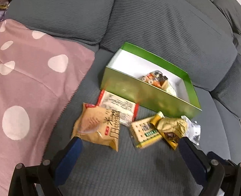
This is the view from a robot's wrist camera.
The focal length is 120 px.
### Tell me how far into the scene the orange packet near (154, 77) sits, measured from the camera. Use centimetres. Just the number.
30.9

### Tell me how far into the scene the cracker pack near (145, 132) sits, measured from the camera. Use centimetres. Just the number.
22.4

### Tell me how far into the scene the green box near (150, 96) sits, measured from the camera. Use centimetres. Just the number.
26.2

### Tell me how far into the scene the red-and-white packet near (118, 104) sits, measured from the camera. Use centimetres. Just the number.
25.8

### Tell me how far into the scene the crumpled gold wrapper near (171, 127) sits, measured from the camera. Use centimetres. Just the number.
21.3

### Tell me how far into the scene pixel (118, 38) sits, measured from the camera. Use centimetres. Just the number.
40.3

